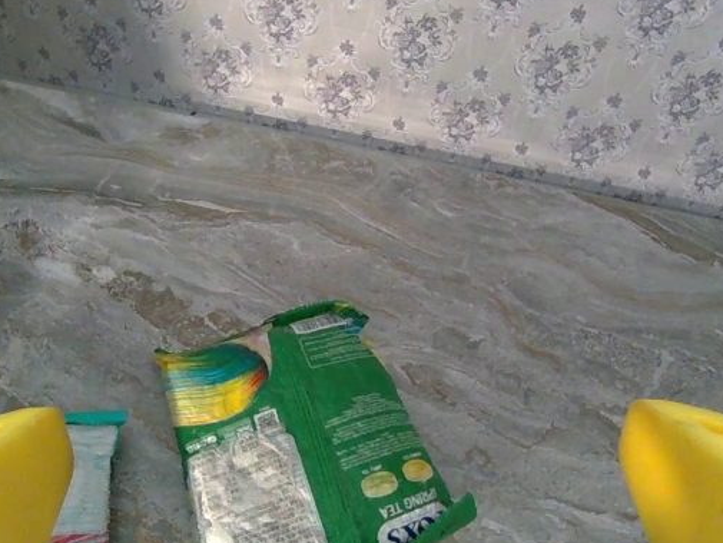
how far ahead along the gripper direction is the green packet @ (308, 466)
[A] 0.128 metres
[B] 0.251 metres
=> [A]
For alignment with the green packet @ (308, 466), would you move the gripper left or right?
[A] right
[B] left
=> [B]
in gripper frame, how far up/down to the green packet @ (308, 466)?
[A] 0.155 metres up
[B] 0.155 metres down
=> [B]
